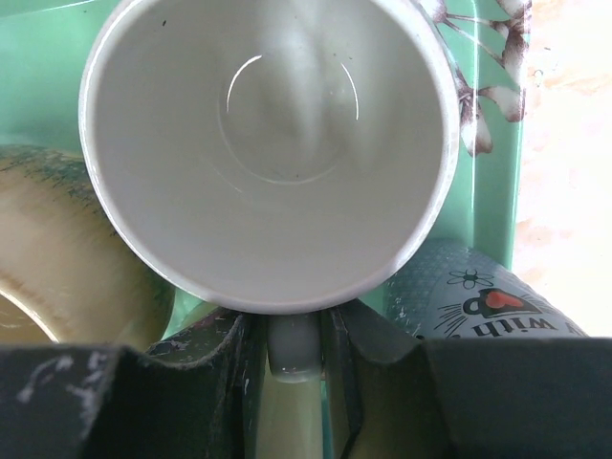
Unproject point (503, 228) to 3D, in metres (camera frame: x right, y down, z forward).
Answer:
(0.087, -0.002, 0.165)

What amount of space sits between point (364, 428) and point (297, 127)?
11.8cm

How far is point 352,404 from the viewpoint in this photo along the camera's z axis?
2.67 inches

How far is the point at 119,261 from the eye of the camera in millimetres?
117

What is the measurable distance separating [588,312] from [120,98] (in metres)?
0.242

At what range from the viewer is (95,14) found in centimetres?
14.3

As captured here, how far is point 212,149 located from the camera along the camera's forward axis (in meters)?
0.137

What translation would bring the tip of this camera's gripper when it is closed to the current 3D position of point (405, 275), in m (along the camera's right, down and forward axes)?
(0.044, -0.003, 0.004)

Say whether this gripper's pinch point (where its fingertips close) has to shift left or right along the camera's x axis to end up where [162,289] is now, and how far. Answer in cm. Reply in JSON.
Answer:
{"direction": "left", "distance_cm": 4.9}

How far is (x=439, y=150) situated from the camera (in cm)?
8.9

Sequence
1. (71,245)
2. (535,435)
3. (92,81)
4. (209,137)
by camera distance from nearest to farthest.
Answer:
(535,435)
(92,81)
(71,245)
(209,137)

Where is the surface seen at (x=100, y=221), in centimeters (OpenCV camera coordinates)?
(-6.5, -0.4, 11.7)

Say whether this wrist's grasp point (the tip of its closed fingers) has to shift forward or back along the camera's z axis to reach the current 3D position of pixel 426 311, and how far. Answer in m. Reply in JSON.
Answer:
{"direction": "back", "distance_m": 0.025}

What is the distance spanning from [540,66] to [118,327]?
0.185 meters

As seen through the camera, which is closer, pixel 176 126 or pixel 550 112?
pixel 176 126

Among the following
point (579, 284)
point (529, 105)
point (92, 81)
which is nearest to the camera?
point (92, 81)

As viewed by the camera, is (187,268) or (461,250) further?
(461,250)

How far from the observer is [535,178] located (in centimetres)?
17.1

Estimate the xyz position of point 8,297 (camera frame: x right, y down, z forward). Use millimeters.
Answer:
(-73, 16, 91)

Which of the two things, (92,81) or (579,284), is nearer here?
(92,81)

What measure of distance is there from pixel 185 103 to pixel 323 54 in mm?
53

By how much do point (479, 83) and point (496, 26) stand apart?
21mm

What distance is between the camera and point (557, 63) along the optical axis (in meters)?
0.151

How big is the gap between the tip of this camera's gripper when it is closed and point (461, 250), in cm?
7.5

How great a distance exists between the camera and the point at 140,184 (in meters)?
0.101

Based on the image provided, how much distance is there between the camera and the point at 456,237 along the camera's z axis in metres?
0.180

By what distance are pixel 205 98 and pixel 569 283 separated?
0.656 feet
